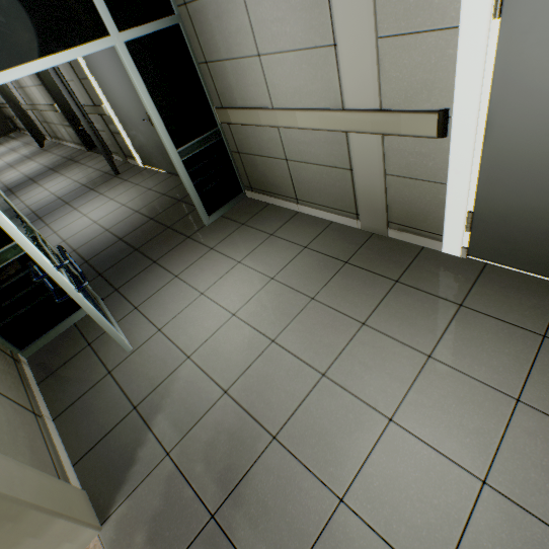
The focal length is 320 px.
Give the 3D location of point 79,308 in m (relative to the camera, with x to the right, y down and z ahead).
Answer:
(-1.99, 0.34, 3.43)

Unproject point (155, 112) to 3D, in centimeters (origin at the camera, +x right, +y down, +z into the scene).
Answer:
(-119, -163, 323)

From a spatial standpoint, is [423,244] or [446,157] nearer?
[446,157]

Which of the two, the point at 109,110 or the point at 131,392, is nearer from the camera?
the point at 131,392

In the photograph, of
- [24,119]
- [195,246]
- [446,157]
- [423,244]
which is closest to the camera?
[446,157]

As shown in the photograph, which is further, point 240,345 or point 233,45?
point 233,45

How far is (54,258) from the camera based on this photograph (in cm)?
267

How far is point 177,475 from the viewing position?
2.05 metres

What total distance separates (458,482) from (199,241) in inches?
128

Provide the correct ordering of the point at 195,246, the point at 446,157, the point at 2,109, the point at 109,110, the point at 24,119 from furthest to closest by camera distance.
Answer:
the point at 2,109 > the point at 24,119 > the point at 109,110 > the point at 195,246 > the point at 446,157

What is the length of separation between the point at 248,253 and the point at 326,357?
1.53 metres

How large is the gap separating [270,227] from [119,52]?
2147mm

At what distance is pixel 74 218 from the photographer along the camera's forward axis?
5.47 m

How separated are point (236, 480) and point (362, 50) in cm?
281

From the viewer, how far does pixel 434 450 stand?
1.75 meters

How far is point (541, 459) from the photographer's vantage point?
159 centimetres

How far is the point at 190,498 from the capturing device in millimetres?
1940

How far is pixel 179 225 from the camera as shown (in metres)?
4.32

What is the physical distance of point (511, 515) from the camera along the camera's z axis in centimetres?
149

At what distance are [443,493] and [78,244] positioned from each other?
499 cm

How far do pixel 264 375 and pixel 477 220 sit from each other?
6.31 feet

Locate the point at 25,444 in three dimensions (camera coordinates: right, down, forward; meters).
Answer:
(-1.49, 1.01, 2.07)

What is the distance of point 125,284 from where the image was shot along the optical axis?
3681 mm
